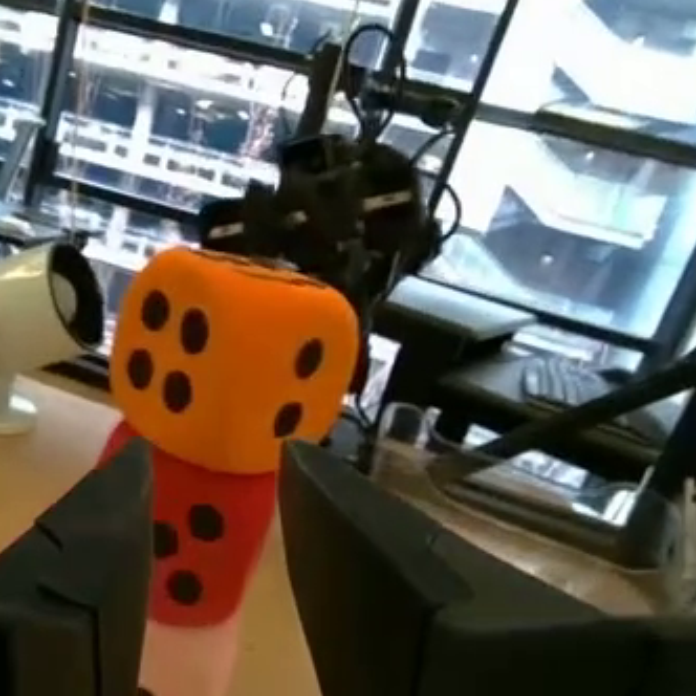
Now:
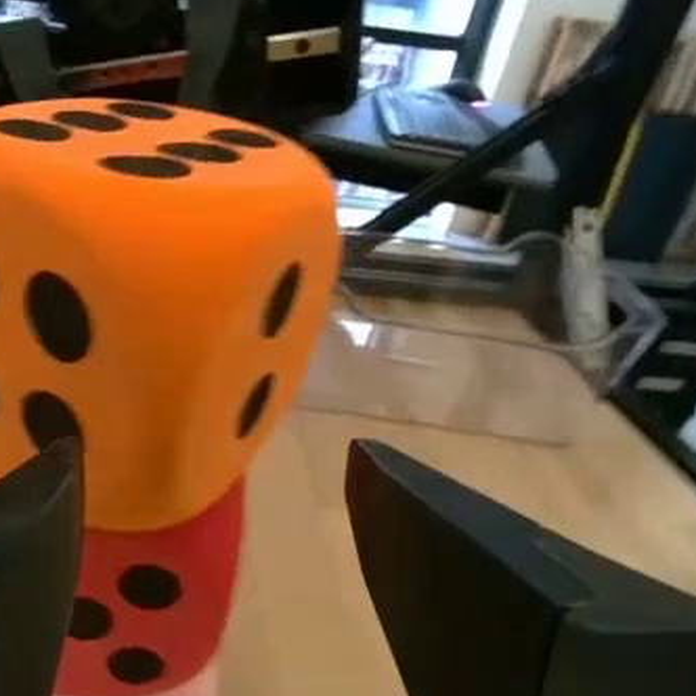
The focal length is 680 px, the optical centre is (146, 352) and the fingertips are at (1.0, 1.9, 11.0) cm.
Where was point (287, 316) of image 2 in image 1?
[314, 372]
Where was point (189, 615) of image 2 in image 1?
[225, 554]
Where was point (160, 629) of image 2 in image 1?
[205, 560]
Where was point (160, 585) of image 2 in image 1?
[211, 522]
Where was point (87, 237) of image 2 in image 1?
[218, 292]
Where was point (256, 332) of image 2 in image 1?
[292, 371]
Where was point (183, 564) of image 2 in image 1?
[227, 511]
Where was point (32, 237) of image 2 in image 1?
[192, 292]
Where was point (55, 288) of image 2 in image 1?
[196, 317]
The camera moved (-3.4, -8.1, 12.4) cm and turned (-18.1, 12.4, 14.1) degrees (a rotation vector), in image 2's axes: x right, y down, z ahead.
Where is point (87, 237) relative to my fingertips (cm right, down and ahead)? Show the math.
Match in image 1: (218, 292)
Lens distortion: small
Corrected for the turn = (218, 292) rotated by (18.1, -12.4, -14.1) degrees = (24, 64)
Parallax in y = 64 - 237 = -173 px
Pixels from centre = 64 - 352 = -288 px
Depth = (focal length × move down - pixels from centre × move ahead) / parallax = (680 × (-8.1) - (-288) × 12.4) / (-173) = (-5508 - (-3571.2)) / (-173) = -1936.8 / (-173) = 11.2 cm
Right of the camera = (x - centre x) × depth / focal length = (87 - 146) × 11.2 / 680 = -1.0 cm
Down from the camera = (y - centre y) × depth / focal length = (237 - 352) × 11.2 / 680 = -1.9 cm
From the fingertips = (right, down, depth) - fingertips = (-1.0, -1.9, 11.2) - (1.0, 1.9, 11.0) = (-2.0, -3.8, 0.2) cm
Would closing now pinch that exact spot? no
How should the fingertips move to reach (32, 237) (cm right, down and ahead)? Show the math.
Match in image 1: (192, 292)
Lens distortion: small
Corrected for the turn = (192, 292) rotated by (18.1, -12.4, -14.1) degrees = (-4, 69)
Parallax in y = 69 - 237 = -168 px
Pixels from centre = 69 - 352 = -283 px
Depth = (focal length × move down - pixels from centre × move ahead) / parallax = (680 × (-8.1) - (-283) × 12.4) / (-168) = (-5508 - (-3509.2)) / (-168) = -1998.8 / (-168) = 11.9 cm
Right of the camera = (x - centre x) × depth / focal length = (32 - 146) × 11.9 / 680 = -2.0 cm
Down from the camera = (y - centre y) × depth / focal length = (237 - 352) × 11.9 / 680 = -2.0 cm
From the fingertips = (right, down, depth) - fingertips = (-2.0, -2.0, 11.9) - (1.0, 1.9, 11.0) = (-3.0, -3.9, 0.9) cm
Would closing now pinch that exact spot? no
